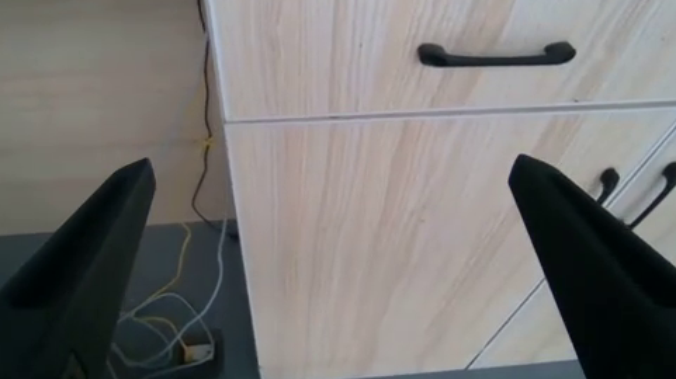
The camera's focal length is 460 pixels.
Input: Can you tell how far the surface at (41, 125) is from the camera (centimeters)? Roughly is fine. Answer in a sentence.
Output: In camera coordinates, the surface at (41, 125) has a depth of 96 centimetres.
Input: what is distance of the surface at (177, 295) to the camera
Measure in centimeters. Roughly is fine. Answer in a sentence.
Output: The scene depth at the surface at (177, 295) is 114 centimetres.
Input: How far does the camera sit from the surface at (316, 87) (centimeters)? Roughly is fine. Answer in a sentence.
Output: The depth of the surface at (316, 87) is 40 centimetres.
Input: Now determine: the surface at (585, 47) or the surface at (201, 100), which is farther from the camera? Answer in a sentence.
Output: Between the surface at (585, 47) and the surface at (201, 100), the more distant from the lens is the surface at (201, 100).
